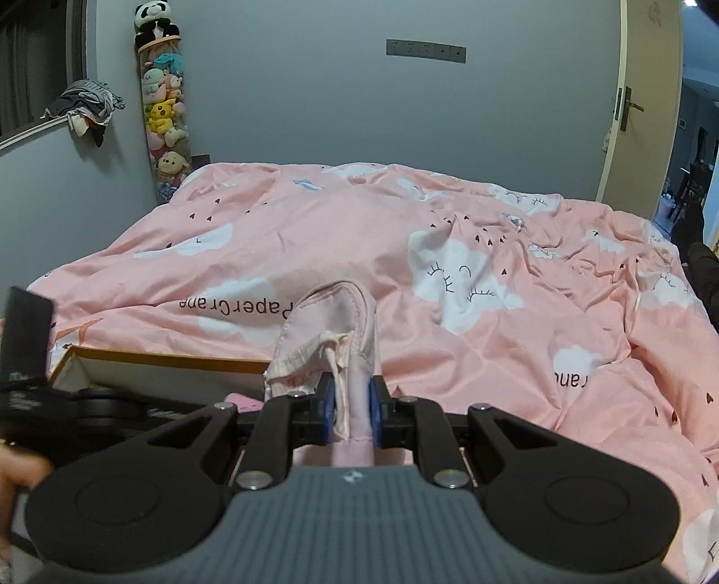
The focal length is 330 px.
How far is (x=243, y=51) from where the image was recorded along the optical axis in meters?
1.38

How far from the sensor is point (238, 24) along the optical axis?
1281 mm

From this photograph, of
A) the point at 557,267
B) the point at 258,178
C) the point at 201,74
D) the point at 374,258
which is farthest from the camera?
the point at 201,74

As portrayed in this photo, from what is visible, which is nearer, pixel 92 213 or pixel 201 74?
pixel 92 213

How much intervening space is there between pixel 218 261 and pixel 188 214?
0.796 ft

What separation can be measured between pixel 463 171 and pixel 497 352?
1.59 m

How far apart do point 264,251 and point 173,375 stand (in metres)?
0.24

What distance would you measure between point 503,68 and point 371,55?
705 mm

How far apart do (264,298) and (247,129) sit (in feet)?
5.42

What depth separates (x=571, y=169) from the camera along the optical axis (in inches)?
58.92

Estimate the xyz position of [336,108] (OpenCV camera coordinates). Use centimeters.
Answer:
(-9.1, -103.4, 159.0)

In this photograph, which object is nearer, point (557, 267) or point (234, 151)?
point (557, 267)

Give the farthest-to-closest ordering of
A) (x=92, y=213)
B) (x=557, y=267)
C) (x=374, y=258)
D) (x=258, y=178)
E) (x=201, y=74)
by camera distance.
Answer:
(x=201, y=74) → (x=92, y=213) → (x=258, y=178) → (x=557, y=267) → (x=374, y=258)

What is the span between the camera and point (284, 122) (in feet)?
5.39

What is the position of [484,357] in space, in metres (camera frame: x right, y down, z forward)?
(0.167, 0.072, 0.405)

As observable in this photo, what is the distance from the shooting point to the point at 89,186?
1215mm

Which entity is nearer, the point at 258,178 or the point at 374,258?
the point at 374,258

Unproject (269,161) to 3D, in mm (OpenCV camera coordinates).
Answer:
(-485, -814, 1782)

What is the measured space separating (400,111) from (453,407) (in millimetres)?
1688

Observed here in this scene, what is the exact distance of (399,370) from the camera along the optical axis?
37.2cm

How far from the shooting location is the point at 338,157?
1751mm

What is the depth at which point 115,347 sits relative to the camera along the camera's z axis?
371 mm

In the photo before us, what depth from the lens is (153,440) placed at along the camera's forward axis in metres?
0.07
